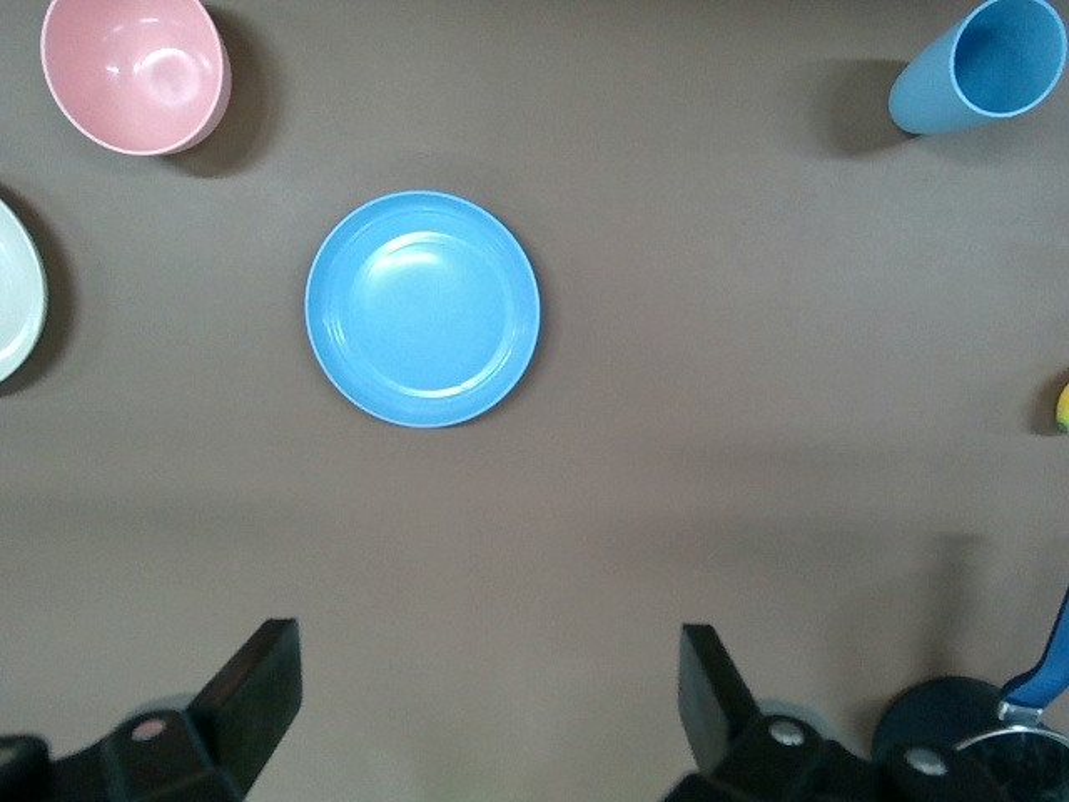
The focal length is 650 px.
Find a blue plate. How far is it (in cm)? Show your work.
Location: (423, 308)
Endpoints: (304, 309), (542, 309)
Span in the image = 542 - 304 = 238 px
Physical span: about 20.1 cm
Depth = focal length * physical span / span in the image = 650 * 20.1 / 238 = 54.9 cm
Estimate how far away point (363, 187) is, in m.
0.551
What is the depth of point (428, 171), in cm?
54.8
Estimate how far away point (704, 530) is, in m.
0.598
